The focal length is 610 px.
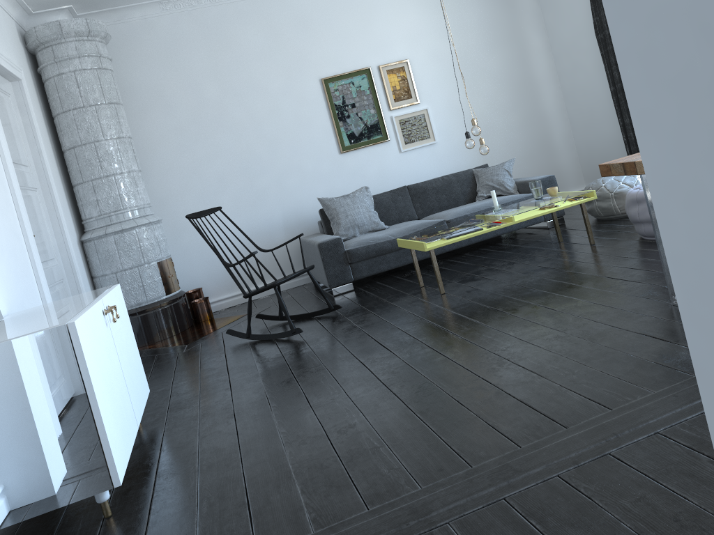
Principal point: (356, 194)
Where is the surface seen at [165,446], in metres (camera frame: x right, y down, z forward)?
(-0.87, 1.15, 2.80)

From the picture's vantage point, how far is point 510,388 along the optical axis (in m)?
2.43

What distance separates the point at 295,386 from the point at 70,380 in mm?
1255

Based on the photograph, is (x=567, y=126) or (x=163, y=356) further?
(x=567, y=126)

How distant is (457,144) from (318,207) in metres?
1.71

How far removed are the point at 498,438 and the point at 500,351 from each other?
2.77ft

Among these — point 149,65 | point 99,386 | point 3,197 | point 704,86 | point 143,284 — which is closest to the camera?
point 704,86

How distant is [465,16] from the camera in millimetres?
6887

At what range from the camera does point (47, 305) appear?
20.3ft

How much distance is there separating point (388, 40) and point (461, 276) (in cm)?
305

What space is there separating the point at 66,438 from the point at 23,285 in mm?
1708

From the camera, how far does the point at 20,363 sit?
2.12m

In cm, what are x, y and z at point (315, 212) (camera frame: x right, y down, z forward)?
(-43, 19, 641)

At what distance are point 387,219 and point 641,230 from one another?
8.11ft

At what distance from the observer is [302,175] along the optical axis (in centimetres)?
639

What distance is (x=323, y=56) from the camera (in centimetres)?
648

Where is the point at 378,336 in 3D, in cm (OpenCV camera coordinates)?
(13, 85, 366)

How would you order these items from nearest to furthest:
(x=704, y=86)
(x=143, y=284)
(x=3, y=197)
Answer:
1. (x=704, y=86)
2. (x=3, y=197)
3. (x=143, y=284)

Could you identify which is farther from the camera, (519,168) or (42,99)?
(519,168)

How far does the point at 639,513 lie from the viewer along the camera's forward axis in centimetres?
150

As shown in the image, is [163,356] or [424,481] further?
[163,356]

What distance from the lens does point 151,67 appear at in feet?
19.9

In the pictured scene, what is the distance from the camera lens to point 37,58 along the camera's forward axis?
5396mm
